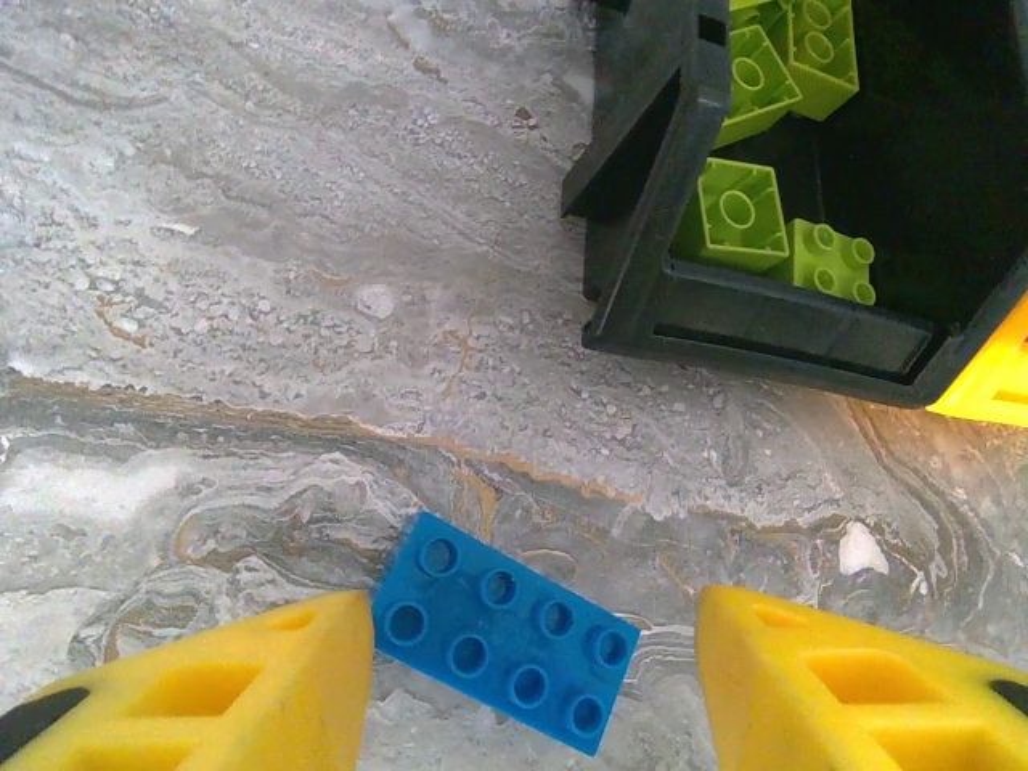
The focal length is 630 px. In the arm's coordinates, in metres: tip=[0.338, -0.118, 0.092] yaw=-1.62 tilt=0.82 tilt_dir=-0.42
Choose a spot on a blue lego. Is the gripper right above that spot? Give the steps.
Blue lego: at (461, 611)
Where the gripper would land: (443, 609)
Offset right in the image ≈ 0.005 m
Offset up in the image ≈ 0.000 m
Image right, in the arm's axes = (cos(yaw), sin(yaw)) = (cos(-1.62), sin(-1.62)) = (-0.049, -0.999)
Image up, in the arm's axes = (-sin(yaw), cos(yaw)) = (0.999, -0.049)
Move = offset right * image right + offset up * image up = 0.005 * (-0.049, -0.999) + 0.000 * (0.999, -0.049) = (0.000, -0.005) m
Target = tip + move = (0.338, -0.118) + (0.000, -0.005) = (0.338, -0.123) m
Distance to move = sqrt(0.000^2 + (-0.005)^2) = 0.005 m
Lined up (within 0.02 m)? 0.005 < 0.02, so yes
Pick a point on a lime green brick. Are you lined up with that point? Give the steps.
Lime green brick: at (733, 225)
Where the gripper would land: (443, 609)
Offset right in the image ≈ 0.088 m
Offset up in the image ≈ 0.113 m
Image right, in the arm's axes = (cos(yaw), sin(yaw)) = (cos(-1.62), sin(-1.62)) = (-0.049, -0.999)
Image up, in the arm's axes = (-sin(yaw), cos(yaw)) = (0.999, -0.049)
Move = offset right * image right + offset up * image up = 0.088 * (-0.049, -0.999) + 0.113 * (0.999, -0.049) = (0.109, -0.093) m
Target = tip + move = (0.338, -0.118) + (0.109, -0.093) = (0.447, -0.211) m
Distance to move = sqrt(0.109^2 + (-0.093)^2) = 0.143 m
Lined up (within 0.02 m)? 0.143 >= 0.02, so no
